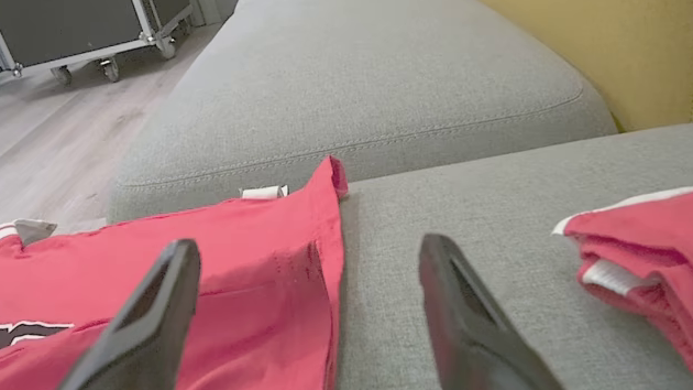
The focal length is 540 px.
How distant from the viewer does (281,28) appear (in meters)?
0.950

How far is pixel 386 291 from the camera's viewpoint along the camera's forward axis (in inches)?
10.24

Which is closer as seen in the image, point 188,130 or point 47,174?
point 188,130

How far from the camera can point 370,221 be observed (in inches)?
12.91

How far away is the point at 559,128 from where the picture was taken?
0.548m

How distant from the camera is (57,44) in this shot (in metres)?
2.444

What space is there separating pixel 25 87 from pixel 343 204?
3.156m

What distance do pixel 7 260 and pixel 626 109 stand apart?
1.931 feet

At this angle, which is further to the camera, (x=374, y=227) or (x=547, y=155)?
(x=547, y=155)

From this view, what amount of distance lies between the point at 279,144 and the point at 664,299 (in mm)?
420

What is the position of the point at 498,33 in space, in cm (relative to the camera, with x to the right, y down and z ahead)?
(19.4, -20.7, 71.7)

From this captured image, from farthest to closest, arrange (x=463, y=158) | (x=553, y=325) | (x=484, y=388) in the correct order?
(x=463, y=158) → (x=553, y=325) → (x=484, y=388)

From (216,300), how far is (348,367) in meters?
0.060

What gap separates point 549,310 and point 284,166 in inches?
14.12

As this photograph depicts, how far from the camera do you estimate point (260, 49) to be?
2.763ft

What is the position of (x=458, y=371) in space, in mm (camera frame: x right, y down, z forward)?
(17, 27, 85)

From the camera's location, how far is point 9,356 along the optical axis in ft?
0.743

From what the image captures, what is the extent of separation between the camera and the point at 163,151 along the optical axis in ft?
1.939

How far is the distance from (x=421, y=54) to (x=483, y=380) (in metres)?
0.616

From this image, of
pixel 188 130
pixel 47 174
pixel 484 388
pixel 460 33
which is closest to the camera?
pixel 484 388

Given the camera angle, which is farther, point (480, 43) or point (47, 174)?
point (47, 174)

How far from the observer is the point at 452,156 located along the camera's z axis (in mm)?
541

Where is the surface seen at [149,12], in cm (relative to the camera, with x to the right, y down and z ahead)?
(-92.1, -85.1, 247.9)
